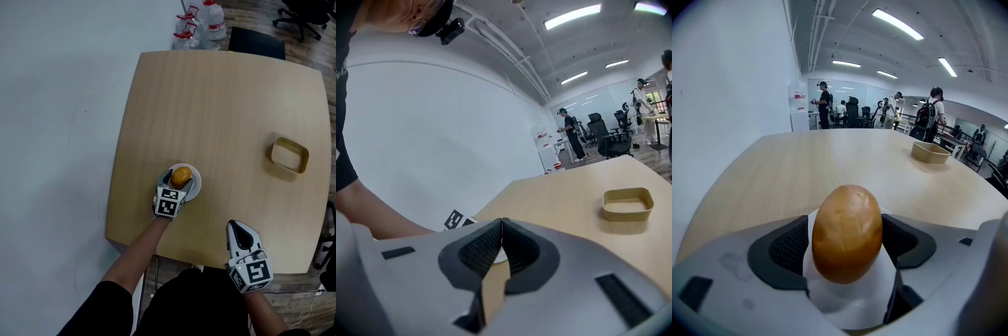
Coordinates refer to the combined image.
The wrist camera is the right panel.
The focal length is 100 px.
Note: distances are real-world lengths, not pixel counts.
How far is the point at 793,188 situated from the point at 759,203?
2.73 inches

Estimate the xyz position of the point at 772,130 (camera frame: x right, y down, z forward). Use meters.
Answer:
(-0.552, -0.307, 0.702)

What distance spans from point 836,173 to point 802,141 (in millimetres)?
274

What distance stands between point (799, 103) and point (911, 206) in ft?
5.89

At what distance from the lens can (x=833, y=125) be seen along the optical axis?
4368 mm

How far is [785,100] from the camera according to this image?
1.10 meters

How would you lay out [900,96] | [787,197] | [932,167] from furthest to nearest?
[900,96], [932,167], [787,197]

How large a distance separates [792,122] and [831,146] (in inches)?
57.03

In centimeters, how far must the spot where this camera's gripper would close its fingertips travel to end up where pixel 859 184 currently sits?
9.3

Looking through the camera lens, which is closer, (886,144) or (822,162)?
(822,162)

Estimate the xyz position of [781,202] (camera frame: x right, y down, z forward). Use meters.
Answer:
(-0.101, 0.059, 0.153)

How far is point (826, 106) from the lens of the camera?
8.132ft

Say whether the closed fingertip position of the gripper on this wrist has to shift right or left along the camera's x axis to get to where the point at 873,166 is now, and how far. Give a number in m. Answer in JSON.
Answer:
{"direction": "right", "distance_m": 0.076}

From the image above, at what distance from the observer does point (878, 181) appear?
202 millimetres

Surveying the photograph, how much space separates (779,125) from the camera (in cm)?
86.9

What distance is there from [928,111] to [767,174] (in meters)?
2.09

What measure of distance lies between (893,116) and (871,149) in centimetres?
333.4

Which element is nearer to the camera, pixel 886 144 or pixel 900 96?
pixel 886 144

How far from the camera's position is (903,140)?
0.50 m

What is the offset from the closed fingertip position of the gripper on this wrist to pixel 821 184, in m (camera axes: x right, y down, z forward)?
(-0.051, -0.021, 0.086)

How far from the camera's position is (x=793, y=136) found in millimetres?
485

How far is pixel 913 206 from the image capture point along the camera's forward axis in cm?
14.5

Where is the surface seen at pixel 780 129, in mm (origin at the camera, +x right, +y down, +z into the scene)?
(-622, -399, 918)

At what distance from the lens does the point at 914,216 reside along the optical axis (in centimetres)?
12.8

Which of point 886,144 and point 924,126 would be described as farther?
point 924,126

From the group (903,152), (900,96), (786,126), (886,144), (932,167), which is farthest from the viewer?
(900,96)
